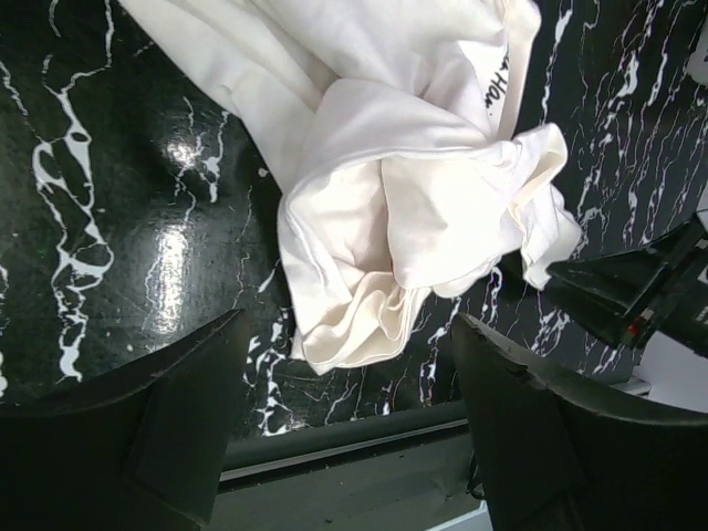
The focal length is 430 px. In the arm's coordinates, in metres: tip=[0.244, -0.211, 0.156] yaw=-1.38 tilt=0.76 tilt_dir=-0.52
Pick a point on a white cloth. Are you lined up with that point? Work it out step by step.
White cloth: pixel (377, 105)
Spot straight below the gripper: (228, 236)
Gap right in the picture ≈ 0.063 m
Gap up in the picture ≈ 0.075 m
Picture right, in the arm's axes = (cos(yaw), sin(yaw)) = (cos(-1.38), sin(-1.38)) = (0.190, -0.982)
Picture up, in the arm's axes = (-sin(yaw), cos(yaw)) = (0.982, 0.190)
Move = gap right × picture right + gap up × picture up = 0.063 × (0.190, -0.982) + 0.075 × (0.982, 0.190) = (0.086, -0.048) m
New position = tip + move = (0.244, -0.211) + (0.086, -0.048) = (0.330, -0.259) m
Length of the move = √(0.086² + (-0.048)²) = 0.098 m
Lined up (within 0.02 m)? 0.098 ≥ 0.02, so no
